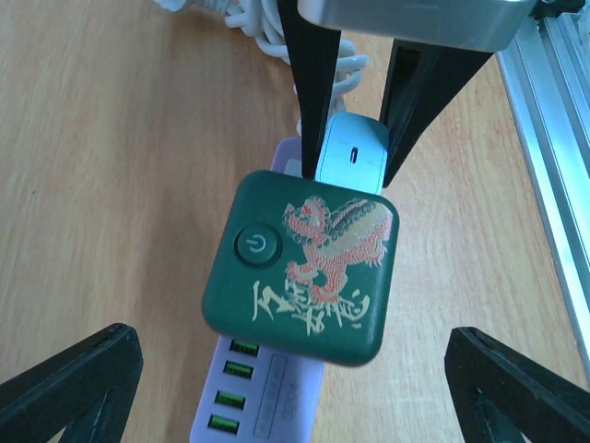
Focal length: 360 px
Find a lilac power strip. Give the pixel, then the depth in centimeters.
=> 257,398, 12.7 cm
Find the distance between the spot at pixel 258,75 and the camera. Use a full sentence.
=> The scene depth at the spot at pixel 258,75 is 25.0 cm.
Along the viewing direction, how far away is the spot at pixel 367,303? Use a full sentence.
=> Relative to the camera, the spot at pixel 367,303 sits at a depth of 10.9 cm.
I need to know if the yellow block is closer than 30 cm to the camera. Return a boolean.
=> I don't see a yellow block.
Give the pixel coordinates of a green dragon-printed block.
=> 303,267
